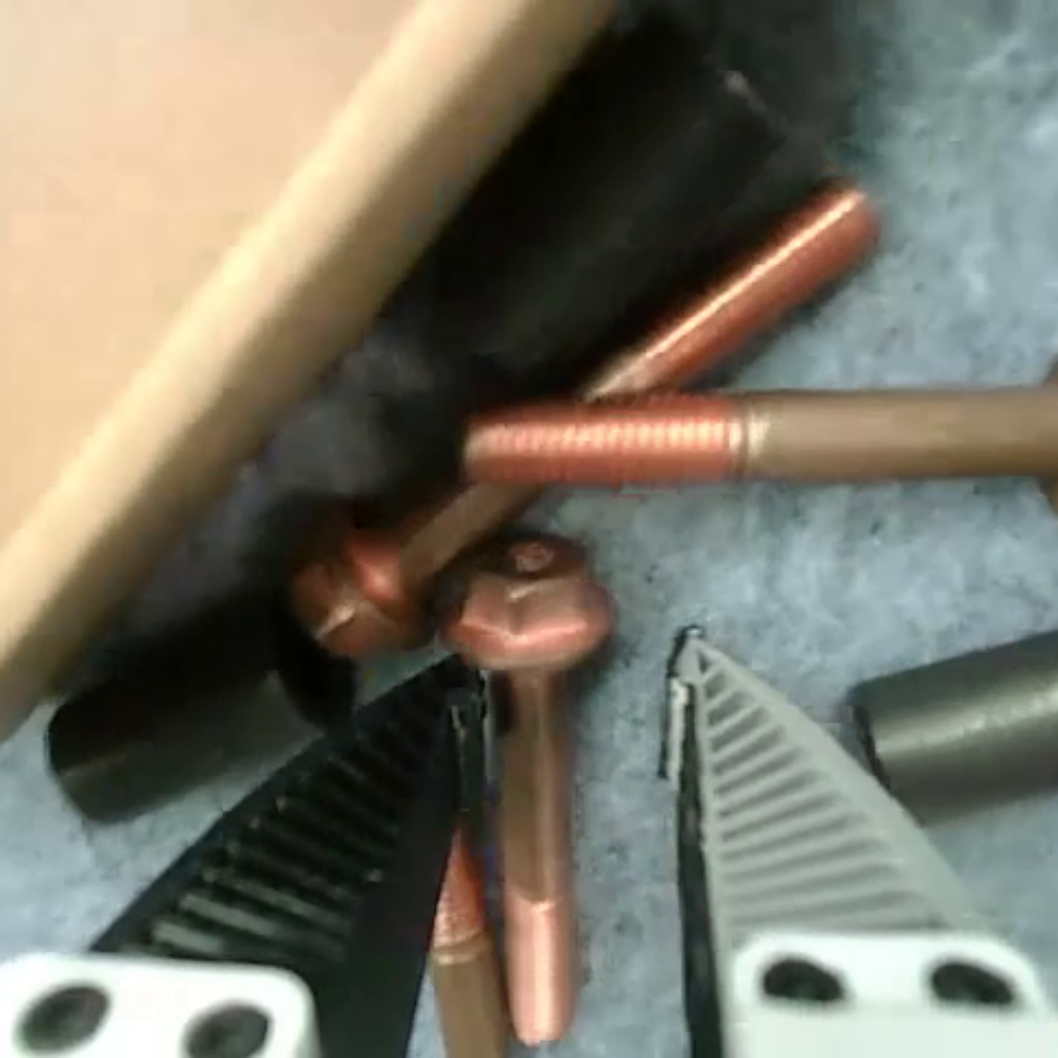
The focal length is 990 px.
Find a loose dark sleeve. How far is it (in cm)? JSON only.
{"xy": [1028, 708], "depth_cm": 11.1}
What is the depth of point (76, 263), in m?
0.116
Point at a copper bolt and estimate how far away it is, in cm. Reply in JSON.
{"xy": [534, 825], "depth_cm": 12.7}
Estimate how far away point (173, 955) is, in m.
0.080
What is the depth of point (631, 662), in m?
0.128
